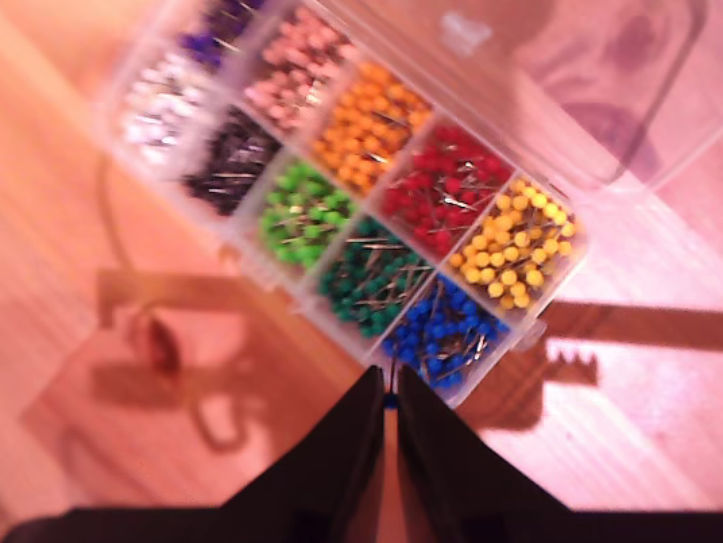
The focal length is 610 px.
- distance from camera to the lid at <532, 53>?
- 15.8 centimetres
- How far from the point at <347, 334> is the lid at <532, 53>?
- 8.9 centimetres
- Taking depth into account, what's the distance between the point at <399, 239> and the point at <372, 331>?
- 2.6 centimetres
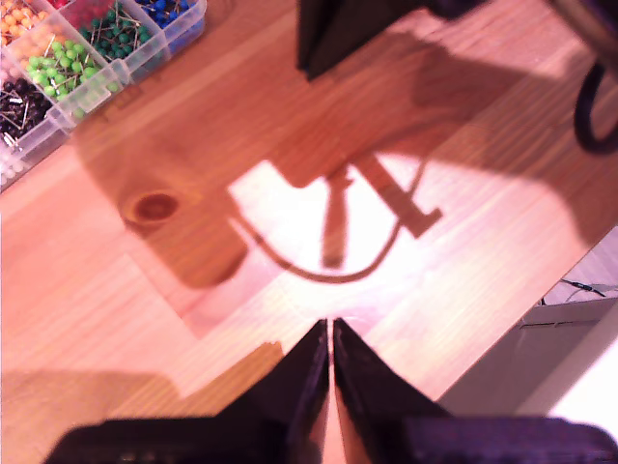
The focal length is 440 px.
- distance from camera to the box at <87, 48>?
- 17.4 centimetres
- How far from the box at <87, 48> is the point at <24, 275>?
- 9.2 centimetres
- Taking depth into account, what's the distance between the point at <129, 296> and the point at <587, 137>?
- 23.0 centimetres
